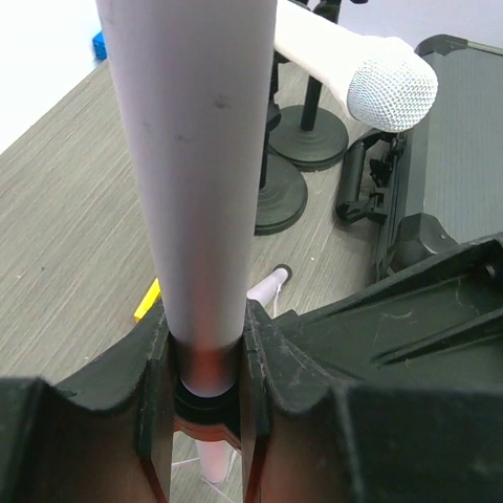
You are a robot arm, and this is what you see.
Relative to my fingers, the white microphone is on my right.
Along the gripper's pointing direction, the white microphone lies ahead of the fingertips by 0.148 m.
